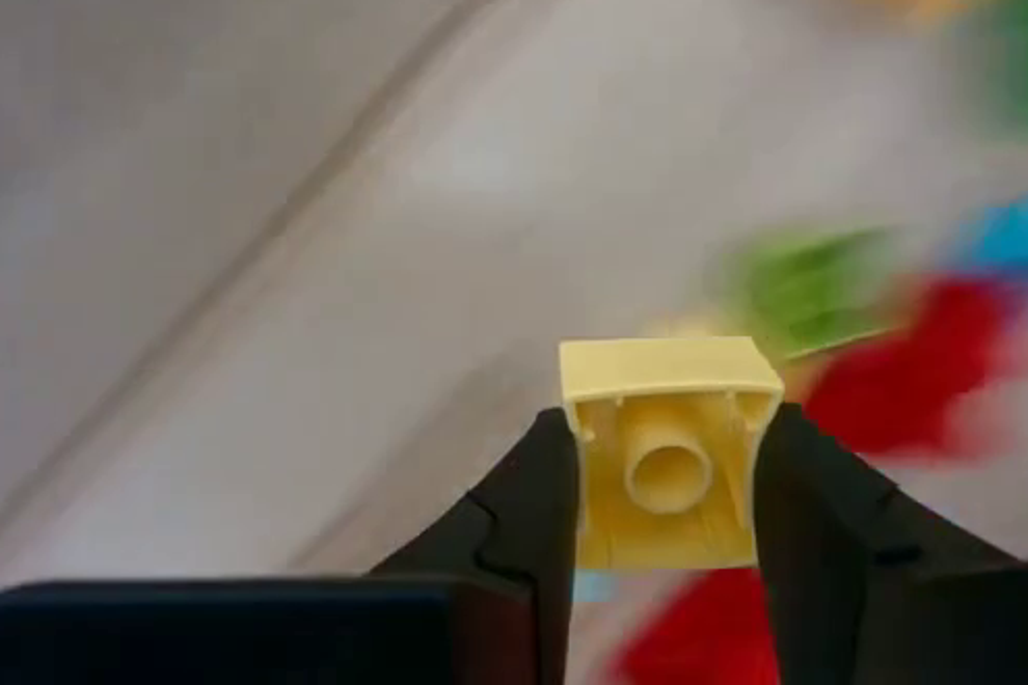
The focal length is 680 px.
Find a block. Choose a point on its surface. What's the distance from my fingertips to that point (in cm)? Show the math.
Where the fingertips would meet: pixel (653, 435), depth ≈ 11.0 cm
Block: pixel (671, 397), depth ≈ 10.0 cm
Forward = object depth − fingertip depth = 10.0 − 11.0 = -1.0 cm
Right of the fingertips ≈ 0.2 cm
Down from the fingertips ≈ -0.7 cm
Straight-line distance = √(forward² + right² + down²) = √((-1.0)² + 0.2² + (-0.7)²) = 1.2 cm
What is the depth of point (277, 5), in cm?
13.6
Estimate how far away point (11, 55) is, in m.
0.124
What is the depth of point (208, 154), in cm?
13.9
